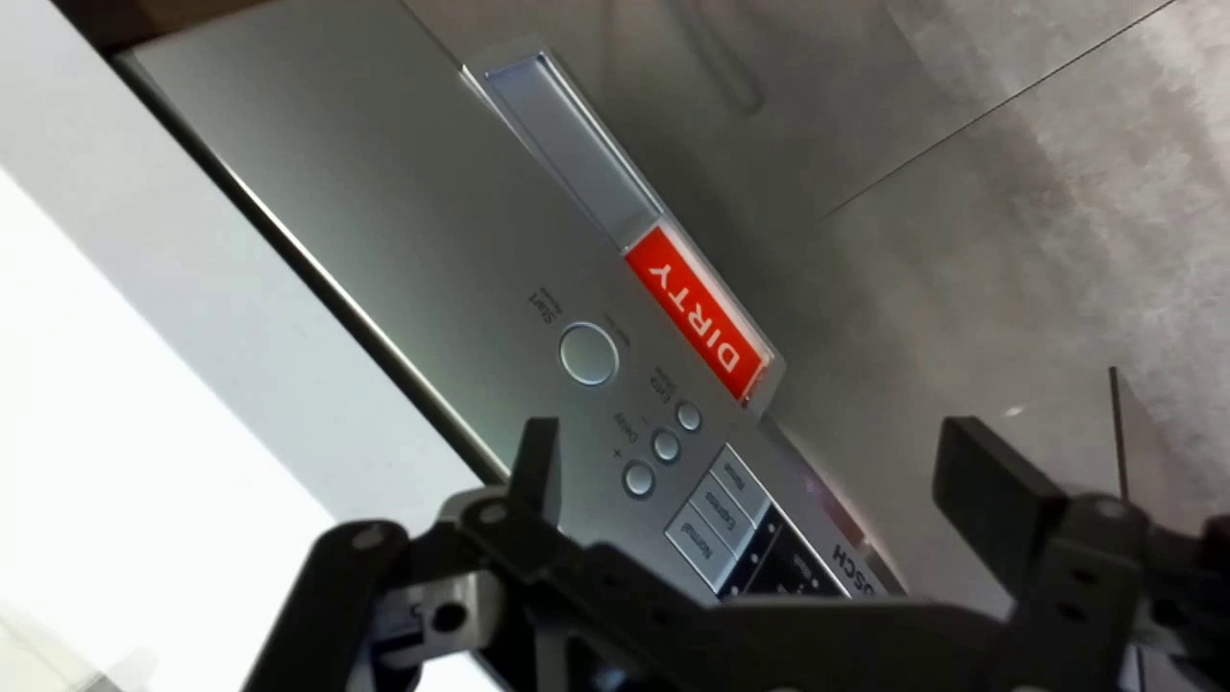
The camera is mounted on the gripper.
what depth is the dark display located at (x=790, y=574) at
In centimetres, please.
25.5 cm.
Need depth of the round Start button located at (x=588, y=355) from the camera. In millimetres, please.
232 mm.
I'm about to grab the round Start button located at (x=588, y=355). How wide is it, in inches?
0.9 in.
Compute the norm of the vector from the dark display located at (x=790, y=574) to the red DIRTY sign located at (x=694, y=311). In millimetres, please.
107 mm.
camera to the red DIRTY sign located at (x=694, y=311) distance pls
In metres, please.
0.287 m.
